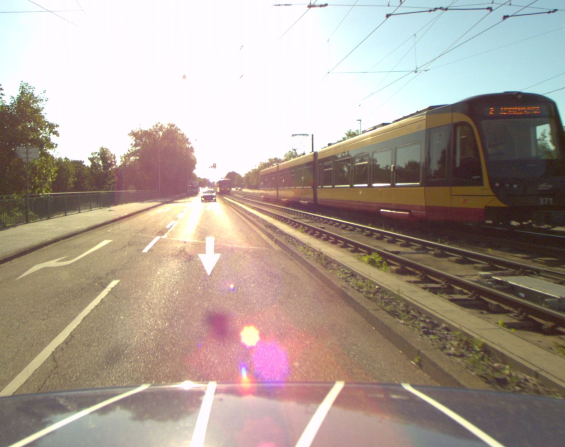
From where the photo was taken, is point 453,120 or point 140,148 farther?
point 140,148

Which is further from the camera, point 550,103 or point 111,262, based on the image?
point 550,103

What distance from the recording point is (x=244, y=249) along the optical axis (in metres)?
10.1

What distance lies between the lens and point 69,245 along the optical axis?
1082cm

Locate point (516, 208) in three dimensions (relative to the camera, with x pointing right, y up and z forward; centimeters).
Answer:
(458, 35, 868)

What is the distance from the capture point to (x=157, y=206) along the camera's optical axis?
33.5 m

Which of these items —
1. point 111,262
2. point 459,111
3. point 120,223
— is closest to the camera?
point 111,262

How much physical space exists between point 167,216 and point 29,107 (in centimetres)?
947

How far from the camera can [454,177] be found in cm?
1011

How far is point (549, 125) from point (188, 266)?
933 centimetres

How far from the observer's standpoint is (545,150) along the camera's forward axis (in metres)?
10.6

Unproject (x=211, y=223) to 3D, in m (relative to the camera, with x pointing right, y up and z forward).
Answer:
(-3.48, -0.01, 17.46)

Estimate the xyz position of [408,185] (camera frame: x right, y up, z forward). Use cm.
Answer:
(356, 118, 1204)

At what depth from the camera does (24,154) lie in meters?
15.2

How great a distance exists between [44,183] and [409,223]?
57.5ft

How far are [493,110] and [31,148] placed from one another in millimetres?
18836

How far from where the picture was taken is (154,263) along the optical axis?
8234 millimetres

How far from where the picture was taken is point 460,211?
9.93 m

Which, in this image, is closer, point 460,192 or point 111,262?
point 111,262

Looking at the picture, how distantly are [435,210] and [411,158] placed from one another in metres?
1.87

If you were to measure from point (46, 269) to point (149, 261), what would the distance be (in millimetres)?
2275

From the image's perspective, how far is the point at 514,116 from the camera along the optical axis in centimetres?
884

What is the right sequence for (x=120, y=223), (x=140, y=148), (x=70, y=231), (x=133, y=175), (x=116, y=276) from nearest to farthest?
1. (x=116, y=276)
2. (x=70, y=231)
3. (x=120, y=223)
4. (x=133, y=175)
5. (x=140, y=148)
